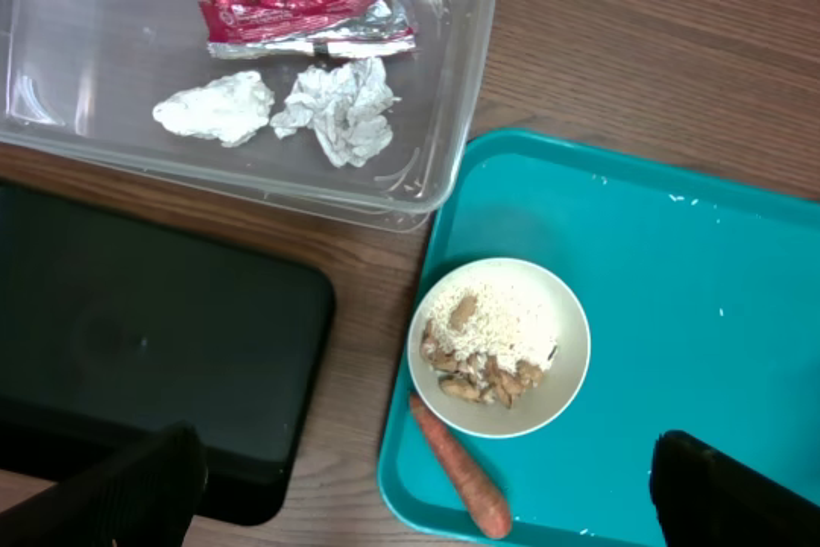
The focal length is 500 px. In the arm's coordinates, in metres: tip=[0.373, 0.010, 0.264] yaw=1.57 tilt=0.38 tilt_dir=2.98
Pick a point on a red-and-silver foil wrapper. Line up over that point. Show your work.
Red-and-silver foil wrapper: at (345, 29)
Going straight down, the gripper lands at: (405, 291)
Error right in the image ≈ -0.038 m
Error up in the image ≈ 0.167 m
Image right, in the arm's axes = (cos(yaw), sin(yaw)) = (cos(1.57), sin(1.57)) = (0.001, 1.000)
Image up, in the arm's axes = (-sin(yaw), cos(yaw)) = (-1.000, 0.001)
Move = error right × image right + error up × image up = -0.038 × (0.001, 1.000) + 0.167 × (-1.000, 0.001) = (-0.167, -0.038) m
Target = tip + move = (0.373, 0.010) + (-0.167, -0.038) = (0.206, -0.028) m
Distance to move = √((-0.167)² + (-0.038)²) = 0.171 m
Already lined up (within 0.02 m)? 0.171 ≥ 0.02, so no
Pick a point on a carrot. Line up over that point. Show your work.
Carrot: at (483, 500)
Going straight down, the gripper lands at: (405, 291)
Error right in the image ≈ 0.056 m
Error up in the image ≈ -0.148 m
Image right, in the arm's axes = (cos(yaw), sin(yaw)) = (cos(1.57), sin(1.57)) = (0.001, 1.000)
Image up, in the arm's axes = (-sin(yaw), cos(yaw)) = (-1.000, 0.001)
Move = error right × image right + error up × image up = 0.056 × (0.001, 1.000) + (-0.148) × (-1.000, 0.001) = (0.148, 0.056) m
Target = tip + move = (0.373, 0.010) + (0.148, 0.056) = (0.521, 0.066) m
Distance to move = √(0.148² + 0.056²) = 0.158 m
Already lined up (within 0.02 m)? 0.158 ≥ 0.02, so no
